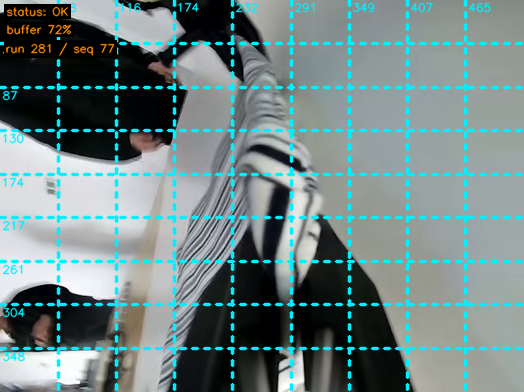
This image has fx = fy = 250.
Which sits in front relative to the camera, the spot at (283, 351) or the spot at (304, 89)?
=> The spot at (283, 351) is in front.
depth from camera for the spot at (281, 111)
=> 4.4 inches or so.
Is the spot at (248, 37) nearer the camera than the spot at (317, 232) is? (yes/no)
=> no
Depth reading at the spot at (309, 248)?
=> I'd say 2.5 inches.
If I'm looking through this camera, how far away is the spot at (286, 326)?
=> Somewhere near 2.5 inches.
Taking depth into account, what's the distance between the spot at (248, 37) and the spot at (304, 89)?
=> It comes to 2.4 inches.
